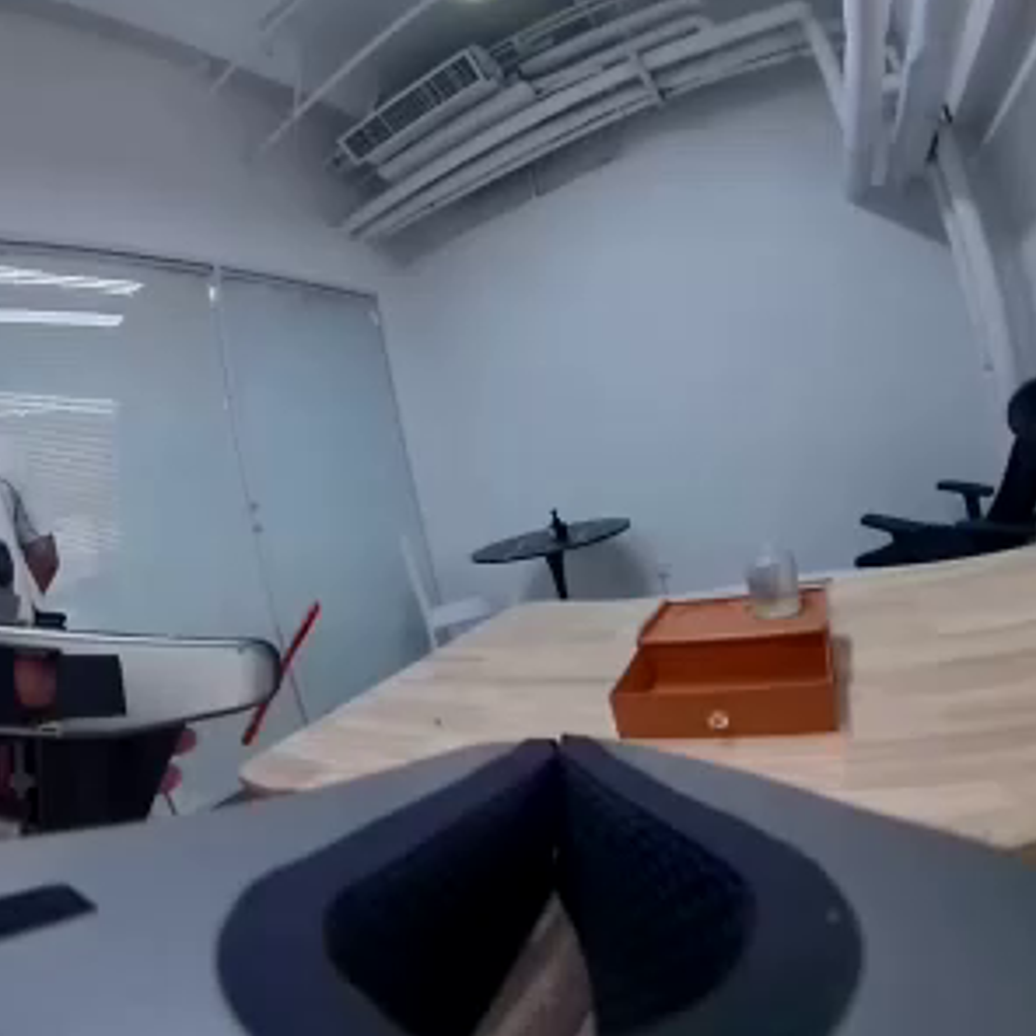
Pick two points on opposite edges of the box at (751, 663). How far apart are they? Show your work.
True span ≈ 25.2 cm
Edges: (629, 669), (836, 660)
Apparent span = √((836 − 629)² + (669 − 660)²) = 207 px
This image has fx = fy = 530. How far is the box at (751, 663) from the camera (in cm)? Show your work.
Distance from the camera = focal length × true span ÷ apparent span = 530 × 25.2 ÷ 207 = 64.5 cm
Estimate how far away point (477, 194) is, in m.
2.938
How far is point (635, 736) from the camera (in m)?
0.558
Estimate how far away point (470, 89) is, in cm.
207.6
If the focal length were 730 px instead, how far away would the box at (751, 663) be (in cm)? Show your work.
Distance from the camera = focal length × true span ÷ apparent span = 730 × 25.2 ÷ 207 = 88.9 cm
